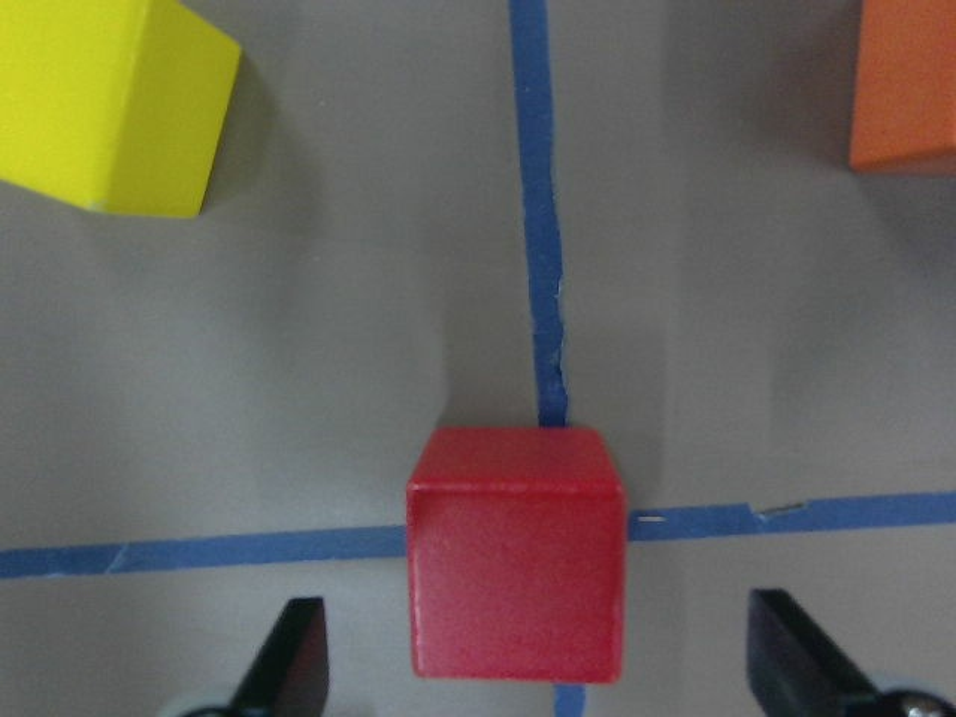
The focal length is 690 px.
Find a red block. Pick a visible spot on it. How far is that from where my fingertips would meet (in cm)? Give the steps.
Where the fingertips would meet: pixel (532, 608), depth: about 16.0 cm
Red block: pixel (516, 508), depth: about 15.6 cm
Ahead = object depth - fingertip depth = 15.6 - 16.0 = -0.4 cm
Right of the fingertips: about -0.4 cm
Down from the fingertips: about -2.4 cm
Distance = sqrt(ahead^2 + right^2 + down^2) = sqrt((-0.4)^2 + (-0.4)^2 + (-2.4)^2) = 2.5 cm
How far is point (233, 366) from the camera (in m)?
0.204
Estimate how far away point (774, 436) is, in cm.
19.7
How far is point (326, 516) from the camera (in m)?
0.210
